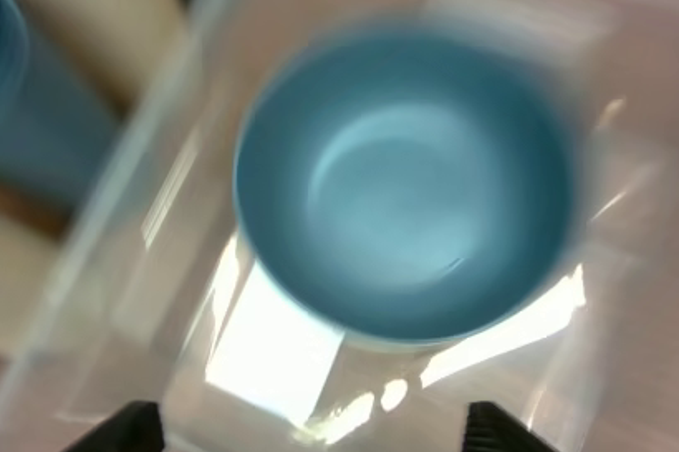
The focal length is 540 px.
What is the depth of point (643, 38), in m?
0.371
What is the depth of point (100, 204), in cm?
24.6
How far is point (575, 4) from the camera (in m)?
0.386
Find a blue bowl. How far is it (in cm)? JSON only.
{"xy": [409, 169], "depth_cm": 33.4}
